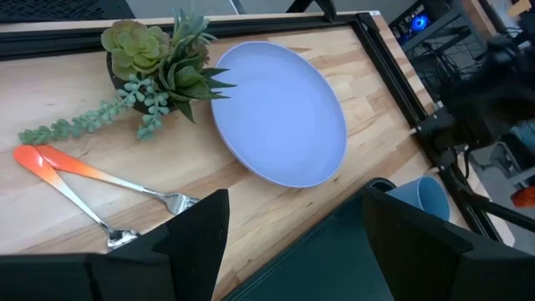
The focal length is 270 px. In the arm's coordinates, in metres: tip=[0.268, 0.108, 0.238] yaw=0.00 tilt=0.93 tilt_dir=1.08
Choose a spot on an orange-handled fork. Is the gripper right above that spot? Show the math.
Orange-handled fork: at (179, 201)
Where the gripper would land: (160, 250)
Error right in the image ≈ 0.011 m
Error up in the image ≈ 0.056 m
Image right, in the arm's axes = (cos(yaw), sin(yaw)) = (cos(0.00), sin(0.00)) = (1.000, 0.000)
Image up, in the arm's axes = (-sin(yaw), cos(yaw)) = (0.000, 1.000)
Move = error right × image right + error up × image up = 0.011 × (1.000, 0.000) + 0.056 × (0.000, 1.000) = (0.011, 0.056) m
Goal = tip + move = (0.268, 0.108) + (0.011, 0.056) = (0.279, 0.164) m
Length of the move = √(0.011² + 0.056²) = 0.057 m
Lined up (within 0.02 m)? 0.057 ≥ 0.02, so no
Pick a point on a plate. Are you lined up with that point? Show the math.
Plate: at (279, 118)
Where the gripper would land: (160, 250)
Error right in the image ≈ 0.154 m
Error up in the image ≈ 0.218 m
Image right, in the arm's axes = (cos(yaw), sin(yaw)) = (cos(0.00), sin(0.00)) = (1.000, 0.000)
Image up, in the arm's axes = (-sin(yaw), cos(yaw)) = (0.000, 1.000)
Move = error right × image right + error up × image up = 0.154 × (1.000, 0.000) + 0.218 × (0.000, 1.000) = (0.154, 0.218) m
Goal = tip + move = (0.268, 0.108) + (0.154, 0.218) = (0.422, 0.326) m
Length of the move = √(0.154² + 0.218²) = 0.267 m
Lined up (within 0.02 m)? 0.267 ≥ 0.02, so no
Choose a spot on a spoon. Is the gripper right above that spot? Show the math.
Spoon: at (27, 155)
Where the gripper would land: (160, 250)
Error right in the image ≈ -0.142 m
Error up in the image ≈ 0.081 m
Image right, in the arm's axes = (cos(yaw), sin(yaw)) = (cos(0.00), sin(0.00)) = (1.000, 0.000)
Image up, in the arm's axes = (-sin(yaw), cos(yaw)) = (0.000, 1.000)
Move = error right × image right + error up × image up = -0.142 × (1.000, 0.000) + 0.081 × (0.000, 1.000) = (-0.142, 0.081) m
Goal = tip + move = (0.268, 0.108) + (-0.142, 0.081) = (0.126, 0.189) m
Length of the move = √((-0.142)² + 0.081²) = 0.163 m
Lined up (within 0.02 m)? 0.163 ≥ 0.02, so no
